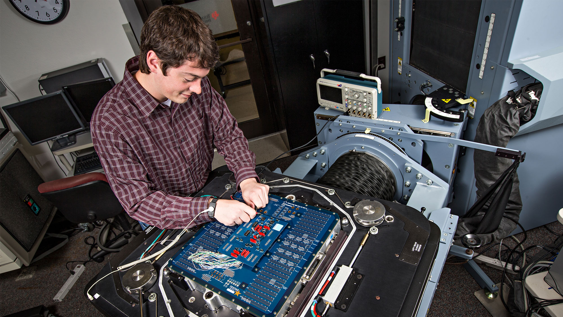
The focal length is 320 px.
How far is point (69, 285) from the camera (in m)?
2.59
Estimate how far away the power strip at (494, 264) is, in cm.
212.9
